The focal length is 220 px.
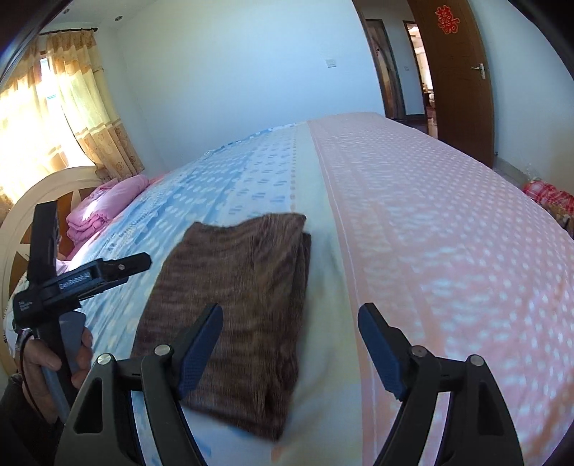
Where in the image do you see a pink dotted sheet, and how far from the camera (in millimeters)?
(448,251), 197 millimeters

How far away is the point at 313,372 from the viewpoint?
0.514ft

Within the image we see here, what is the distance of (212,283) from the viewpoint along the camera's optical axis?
0.832ft

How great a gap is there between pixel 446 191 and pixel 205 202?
52.6cm

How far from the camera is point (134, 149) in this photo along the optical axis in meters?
1.576

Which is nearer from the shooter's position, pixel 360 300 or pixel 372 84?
pixel 360 300

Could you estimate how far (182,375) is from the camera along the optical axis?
6.2 cm

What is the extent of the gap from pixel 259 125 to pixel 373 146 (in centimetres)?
177.2

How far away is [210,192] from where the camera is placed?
1.894 ft

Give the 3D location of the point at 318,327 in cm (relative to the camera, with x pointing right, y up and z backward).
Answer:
(2.6, -7.3, -19.0)

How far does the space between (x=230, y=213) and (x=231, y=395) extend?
34.3cm

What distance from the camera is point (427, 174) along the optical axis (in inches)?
13.11

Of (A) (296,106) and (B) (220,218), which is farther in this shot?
(A) (296,106)

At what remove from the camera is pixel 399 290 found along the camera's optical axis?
0.188 metres

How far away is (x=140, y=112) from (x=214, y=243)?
8.294 ft

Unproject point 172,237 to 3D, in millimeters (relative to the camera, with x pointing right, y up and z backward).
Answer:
(-255, 21, -438)

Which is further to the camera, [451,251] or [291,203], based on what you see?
[291,203]

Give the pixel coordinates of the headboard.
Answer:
(22, 222)

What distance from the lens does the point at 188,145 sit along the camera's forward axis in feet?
6.637
